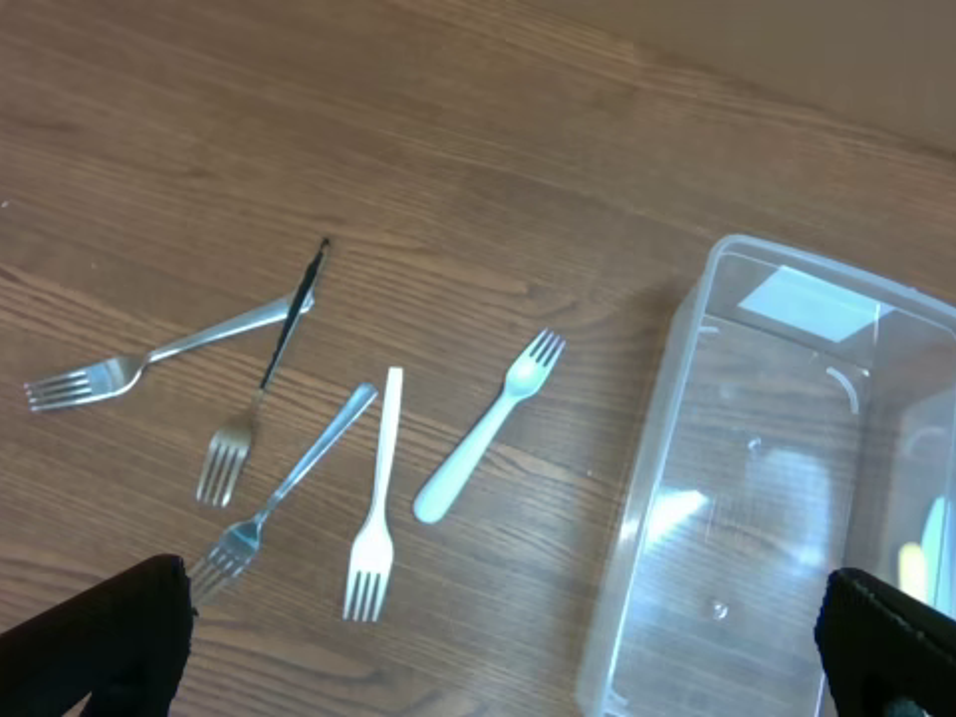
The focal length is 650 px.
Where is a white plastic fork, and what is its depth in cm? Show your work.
Pixel: (375, 548)
Endpoints: (362, 619), (400, 369)
Apparent span = sqrt((400 - 362)**2 + (619 - 369)**2) = 253 px
Physical span ~ 16.7 cm
Distance = focal length * physical span / apparent span = 650 * 16.7 / 253 = 42.9 cm
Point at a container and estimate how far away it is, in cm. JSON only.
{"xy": [805, 465], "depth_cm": 47.2}
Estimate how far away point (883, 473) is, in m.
0.476
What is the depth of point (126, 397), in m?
0.437
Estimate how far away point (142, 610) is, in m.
0.083
